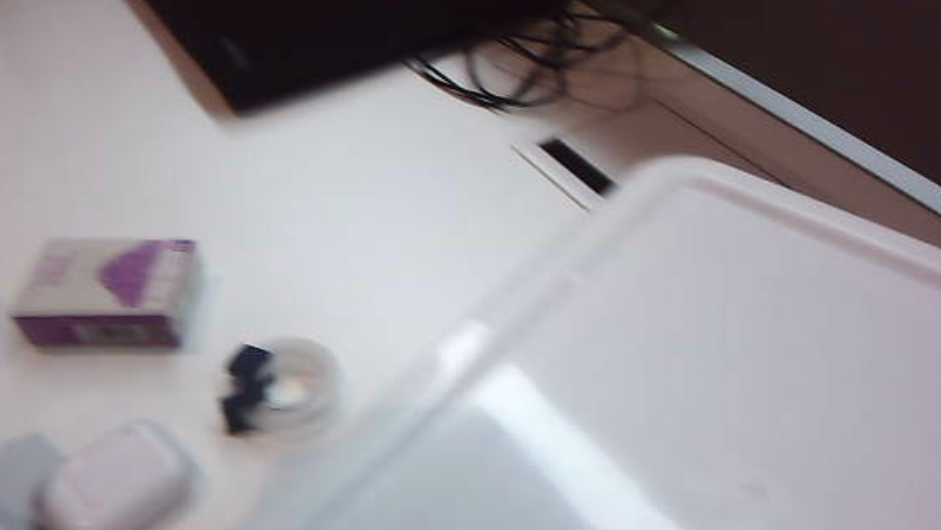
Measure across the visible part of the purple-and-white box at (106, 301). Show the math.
True size ≈ 5.4 cm
Edge pixels: (106, 240), (106, 345)
Size in pixels = 345 - 240 = 105 px
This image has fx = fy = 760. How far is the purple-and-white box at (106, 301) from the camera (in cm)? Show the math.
Distance = focal length · true size / size in pixels = 760 · 5.4 / 105 = 39.1 cm
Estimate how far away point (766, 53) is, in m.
0.465
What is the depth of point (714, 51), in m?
0.499
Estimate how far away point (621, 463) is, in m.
0.302
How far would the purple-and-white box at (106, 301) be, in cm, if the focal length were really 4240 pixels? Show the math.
Distance = focal length · true size / size in pixels = 4240 · 5.4 / 105 = 218.1 cm
